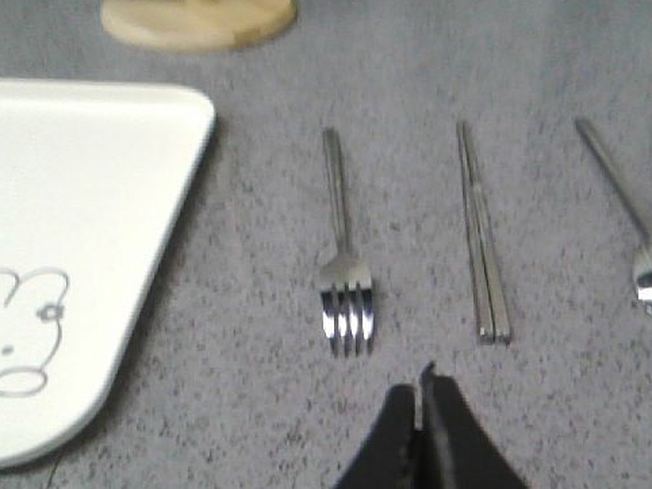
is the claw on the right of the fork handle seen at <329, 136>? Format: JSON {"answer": true}
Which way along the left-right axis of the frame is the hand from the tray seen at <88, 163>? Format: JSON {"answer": "right"}
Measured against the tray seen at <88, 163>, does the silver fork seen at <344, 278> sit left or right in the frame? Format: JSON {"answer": "right"}
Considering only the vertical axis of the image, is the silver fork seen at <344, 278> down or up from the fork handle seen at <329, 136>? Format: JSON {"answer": "down"}
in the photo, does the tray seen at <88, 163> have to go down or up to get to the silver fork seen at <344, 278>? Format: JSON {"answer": "down"}
